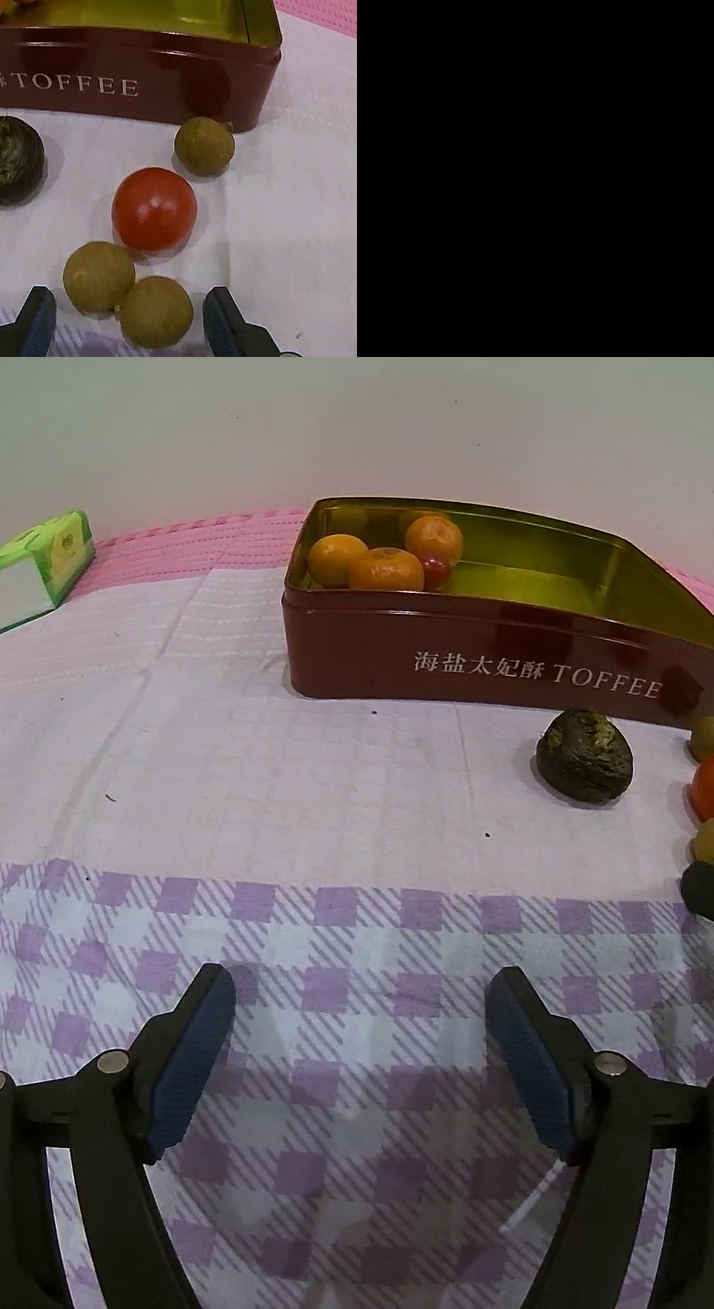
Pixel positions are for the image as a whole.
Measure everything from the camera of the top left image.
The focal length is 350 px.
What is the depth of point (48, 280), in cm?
13.0
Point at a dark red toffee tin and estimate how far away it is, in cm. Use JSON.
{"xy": [75, 88], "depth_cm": 15.4}
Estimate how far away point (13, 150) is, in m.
0.13
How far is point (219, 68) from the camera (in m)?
0.13
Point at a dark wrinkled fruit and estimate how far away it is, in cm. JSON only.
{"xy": [2, 162], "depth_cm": 13.1}
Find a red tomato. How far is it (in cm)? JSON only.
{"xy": [152, 209], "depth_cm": 11.7}
